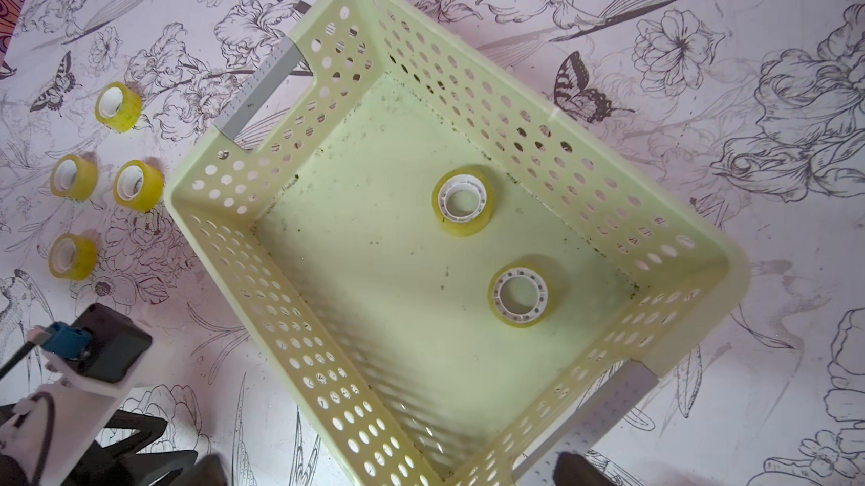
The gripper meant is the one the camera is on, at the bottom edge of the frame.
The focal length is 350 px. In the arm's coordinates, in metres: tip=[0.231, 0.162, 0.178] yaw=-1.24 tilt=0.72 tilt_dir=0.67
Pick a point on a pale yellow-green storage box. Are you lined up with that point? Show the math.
Pale yellow-green storage box: at (429, 391)
Going straight down, the gripper lands at: (457, 404)
Gap right in the image ≈ -0.020 m
Gap up in the image ≈ 0.008 m
Image right, in the arm's axes = (cos(yaw), sin(yaw)) = (cos(-1.24), sin(-1.24)) = (0.325, -0.946)
Image up, in the arm's axes = (-sin(yaw), cos(yaw)) = (0.946, 0.325)
Move = gap right * image right + gap up * image up = -0.020 * (0.325, -0.946) + 0.008 * (0.946, 0.325) = (0.001, 0.022) m
New position = tip + move = (0.231, 0.162) + (0.001, 0.022) = (0.232, 0.184) m
Distance to move = sqrt(0.001^2 + 0.022^2) = 0.022 m
Lined up (within 0.02 m)? 0.022 >= 0.02, so no
